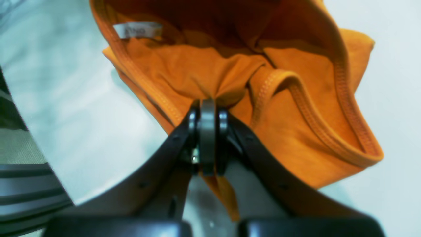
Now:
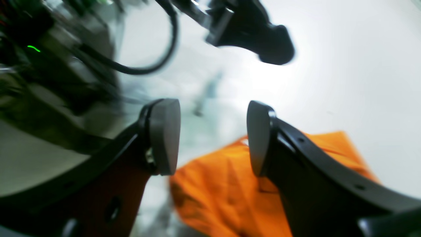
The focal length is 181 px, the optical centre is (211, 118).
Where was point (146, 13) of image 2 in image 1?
out of view
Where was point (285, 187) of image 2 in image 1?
on the gripper
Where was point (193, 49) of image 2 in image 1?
out of view
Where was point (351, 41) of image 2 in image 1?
out of view
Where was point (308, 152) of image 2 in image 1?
on the gripper
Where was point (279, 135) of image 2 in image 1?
on the gripper
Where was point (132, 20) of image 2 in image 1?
out of view
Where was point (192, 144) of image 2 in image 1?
[72, 31]
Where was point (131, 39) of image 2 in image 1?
out of view
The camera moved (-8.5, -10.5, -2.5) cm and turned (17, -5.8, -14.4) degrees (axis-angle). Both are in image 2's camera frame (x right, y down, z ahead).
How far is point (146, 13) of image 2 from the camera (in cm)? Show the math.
In image 1: out of view, so can't triangulate
Estimated depth ≈ 38.8 cm
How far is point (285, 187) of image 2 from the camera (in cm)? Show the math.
In image 1: it moves with the camera, so can't triangulate
Estimated depth ≈ 7.9 cm
